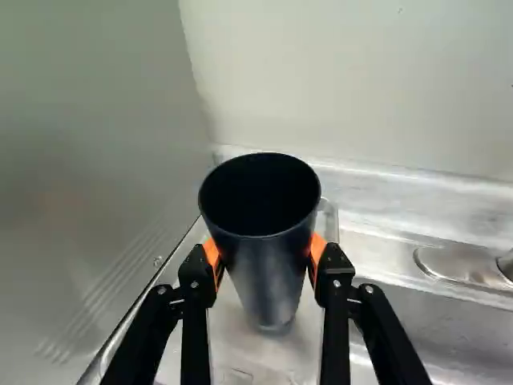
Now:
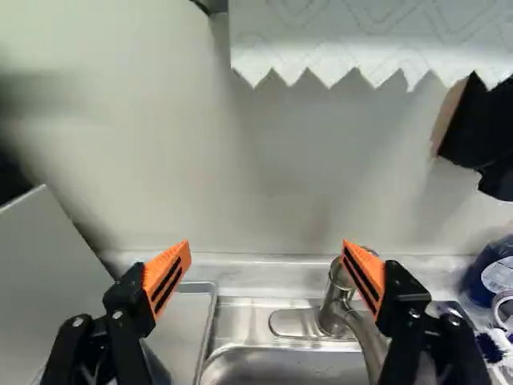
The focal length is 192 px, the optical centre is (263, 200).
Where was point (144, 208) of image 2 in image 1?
[273, 72]
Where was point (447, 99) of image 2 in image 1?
out of view
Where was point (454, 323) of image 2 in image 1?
on the gripper
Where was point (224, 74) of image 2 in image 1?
out of view
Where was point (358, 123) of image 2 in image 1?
out of view
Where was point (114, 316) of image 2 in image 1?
on the gripper
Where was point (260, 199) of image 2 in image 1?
[472, 57]
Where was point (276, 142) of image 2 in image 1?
out of view
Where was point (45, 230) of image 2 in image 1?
[167, 49]
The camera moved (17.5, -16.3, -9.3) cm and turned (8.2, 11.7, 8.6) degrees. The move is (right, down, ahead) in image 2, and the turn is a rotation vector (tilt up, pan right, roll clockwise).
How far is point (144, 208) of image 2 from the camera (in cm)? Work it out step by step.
Same point in image 1: (273, 72)
Lens distortion: small
Without the rotation = (273, 72) rotated by (-8.2, -11.7, -8.6) degrees = (218, 109)
Parallax in y = 109 - 208 = -99 px
Pixels from centre = 109 - 200 = -91 px
Depth = (focal length · move down - pixels from centre · move ahead) / parallax = (192 · (-16.3) - (-91) · (-9.3)) / (-99) = (-3129.6 - 846.3) / (-99) = -3975.9 / (-99) = 40.2 cm
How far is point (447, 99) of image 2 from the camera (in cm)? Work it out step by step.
Same point in image 1: out of view, so can't triangulate
Depth ≈ 26.3 cm
